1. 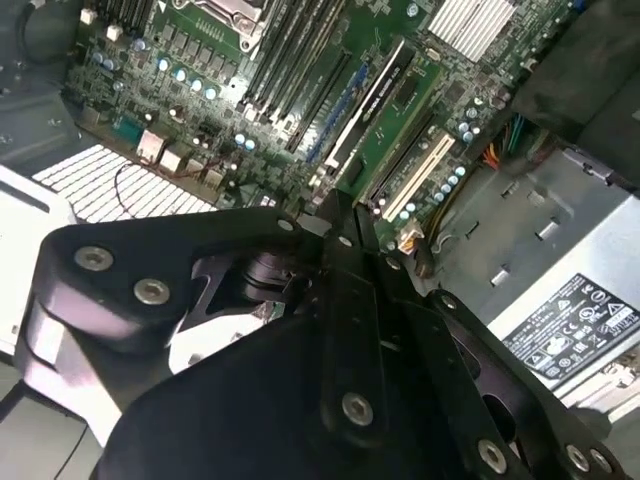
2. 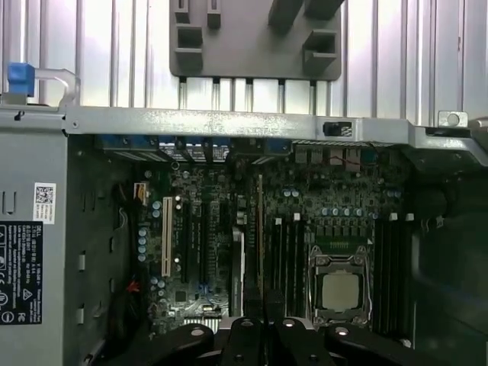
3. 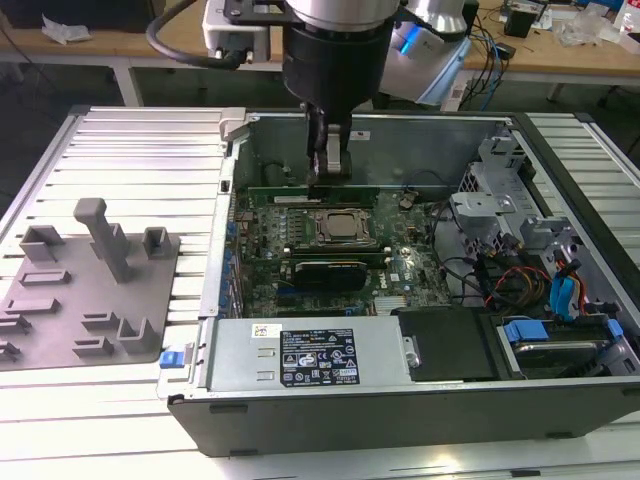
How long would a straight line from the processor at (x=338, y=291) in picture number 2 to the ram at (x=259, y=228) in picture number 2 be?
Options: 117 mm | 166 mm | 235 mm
117 mm

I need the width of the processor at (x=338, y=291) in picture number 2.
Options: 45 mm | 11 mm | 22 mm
45 mm

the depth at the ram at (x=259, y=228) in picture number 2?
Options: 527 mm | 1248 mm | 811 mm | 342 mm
342 mm

